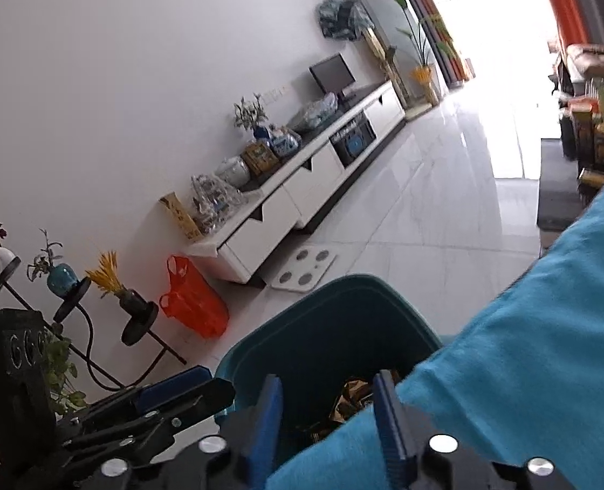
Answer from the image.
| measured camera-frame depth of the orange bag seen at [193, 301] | 1.40 m |
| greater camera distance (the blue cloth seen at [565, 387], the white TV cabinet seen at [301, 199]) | the white TV cabinet |
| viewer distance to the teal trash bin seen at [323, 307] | 0.33 m |
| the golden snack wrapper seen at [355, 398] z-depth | 0.34 m |
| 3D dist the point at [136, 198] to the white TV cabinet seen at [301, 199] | 0.83 m |
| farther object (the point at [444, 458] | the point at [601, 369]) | the point at [601, 369] |
